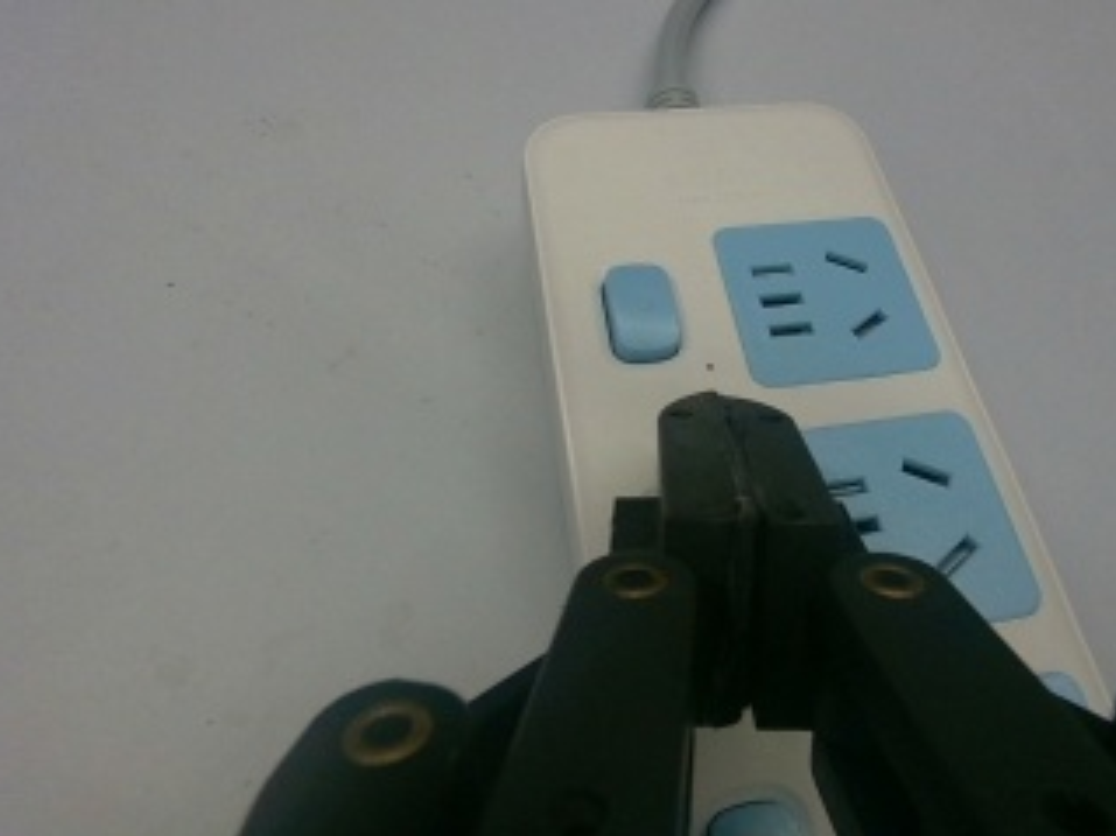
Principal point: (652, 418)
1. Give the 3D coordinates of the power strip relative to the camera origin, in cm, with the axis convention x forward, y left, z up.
(13.4, -1.4, 2.5)
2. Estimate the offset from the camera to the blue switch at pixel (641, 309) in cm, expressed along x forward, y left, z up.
(12.6, 0.2, 1.8)
